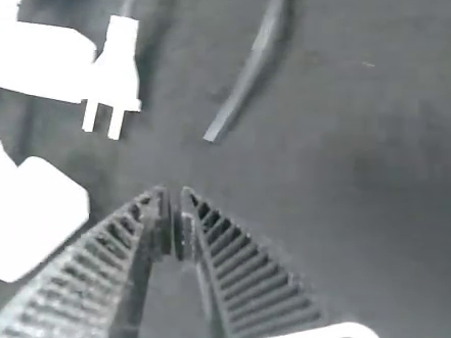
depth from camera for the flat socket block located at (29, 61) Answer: Maybe 192 millimeters.
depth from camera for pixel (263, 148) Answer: Maybe 197 millimeters.
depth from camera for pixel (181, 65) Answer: Maybe 205 millimeters.
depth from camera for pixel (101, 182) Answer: Maybe 206 millimeters.
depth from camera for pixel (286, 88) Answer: Maybe 198 millimeters.
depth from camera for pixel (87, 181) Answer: Maybe 207 millimeters.
